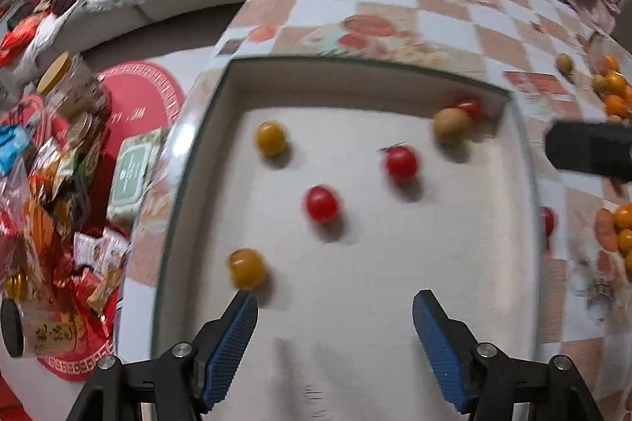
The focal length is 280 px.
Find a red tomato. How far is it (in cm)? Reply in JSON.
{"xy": [320, 201], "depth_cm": 14.9}
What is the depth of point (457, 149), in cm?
18.1
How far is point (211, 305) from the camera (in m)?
0.153
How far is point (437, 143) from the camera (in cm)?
18.2
